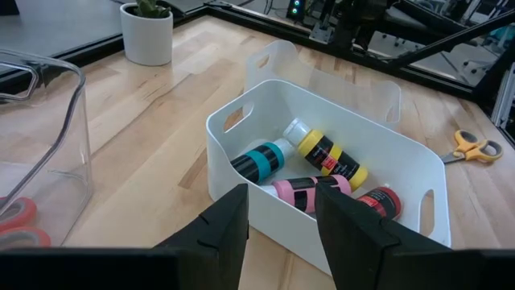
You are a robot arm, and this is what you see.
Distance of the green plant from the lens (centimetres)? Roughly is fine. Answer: approx. 39 cm
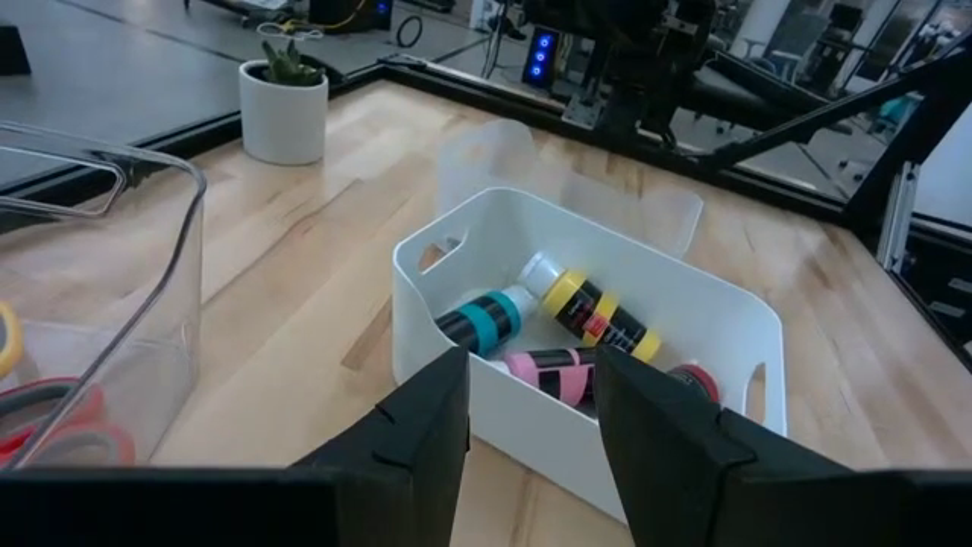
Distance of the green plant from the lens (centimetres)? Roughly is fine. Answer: approx. 43 cm
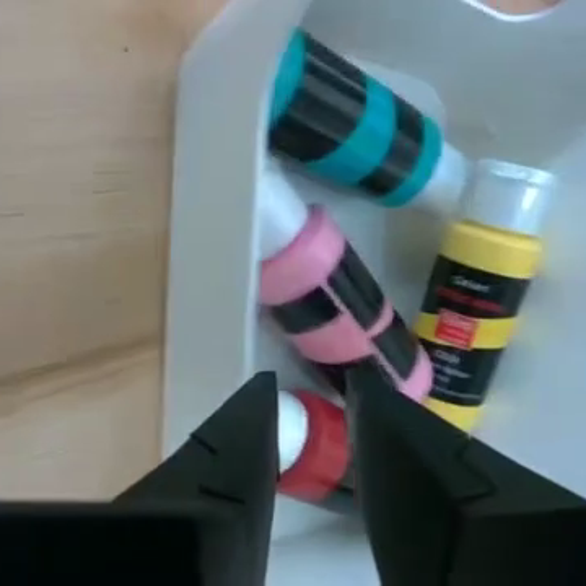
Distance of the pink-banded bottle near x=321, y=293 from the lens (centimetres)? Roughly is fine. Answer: approx. 15 cm
